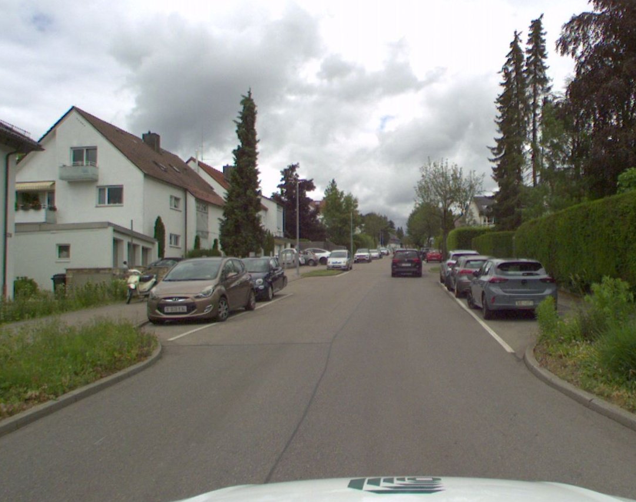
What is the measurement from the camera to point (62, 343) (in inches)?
320

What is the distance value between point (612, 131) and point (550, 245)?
1681 cm

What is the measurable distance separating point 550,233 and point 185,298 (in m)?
12.2

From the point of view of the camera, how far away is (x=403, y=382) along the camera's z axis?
6954 millimetres

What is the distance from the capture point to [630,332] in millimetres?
5818

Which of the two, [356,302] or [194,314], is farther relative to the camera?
[356,302]

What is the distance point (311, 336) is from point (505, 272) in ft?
16.7

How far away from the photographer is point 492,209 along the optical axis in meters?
45.2

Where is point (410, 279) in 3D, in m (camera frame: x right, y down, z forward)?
(4.81, 1.45, 28.37)

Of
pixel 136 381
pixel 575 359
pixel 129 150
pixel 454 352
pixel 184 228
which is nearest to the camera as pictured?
pixel 575 359

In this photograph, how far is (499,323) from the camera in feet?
39.9

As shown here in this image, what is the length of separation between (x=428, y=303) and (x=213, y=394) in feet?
36.7

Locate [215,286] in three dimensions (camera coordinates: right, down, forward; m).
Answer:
(-2.39, 0.86, 14.29)

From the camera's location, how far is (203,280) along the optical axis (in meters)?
14.4

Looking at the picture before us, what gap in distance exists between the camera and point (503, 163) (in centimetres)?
4398

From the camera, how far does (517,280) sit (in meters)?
12.7

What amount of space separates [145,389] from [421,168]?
34.9 m

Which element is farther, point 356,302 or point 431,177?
point 431,177

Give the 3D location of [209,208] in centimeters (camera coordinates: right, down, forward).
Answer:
(-833, -333, 4727)

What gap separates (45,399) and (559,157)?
114ft

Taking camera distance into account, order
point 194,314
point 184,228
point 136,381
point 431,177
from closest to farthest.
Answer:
point 136,381 → point 194,314 → point 431,177 → point 184,228

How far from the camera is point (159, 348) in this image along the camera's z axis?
32.3 ft

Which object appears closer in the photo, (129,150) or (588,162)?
(588,162)
